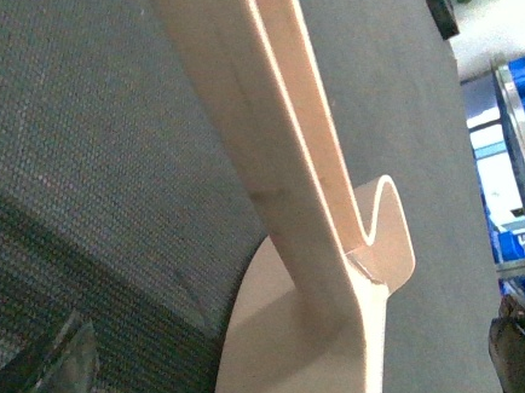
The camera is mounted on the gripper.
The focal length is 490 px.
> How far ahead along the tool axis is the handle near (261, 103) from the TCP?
0.3 inches.
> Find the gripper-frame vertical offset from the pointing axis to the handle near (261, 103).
Up by 1.6 inches.
